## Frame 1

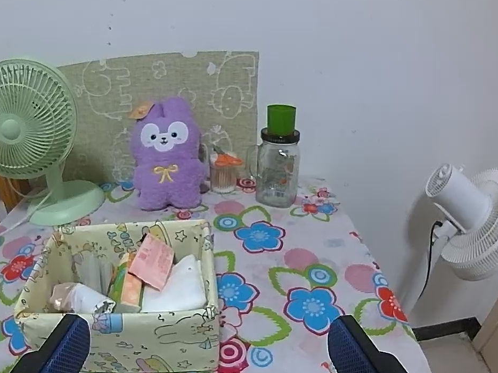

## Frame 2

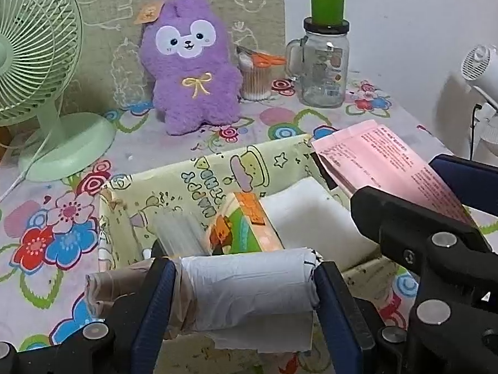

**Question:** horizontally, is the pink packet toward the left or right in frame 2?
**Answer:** right

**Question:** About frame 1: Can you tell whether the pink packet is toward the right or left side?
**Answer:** left

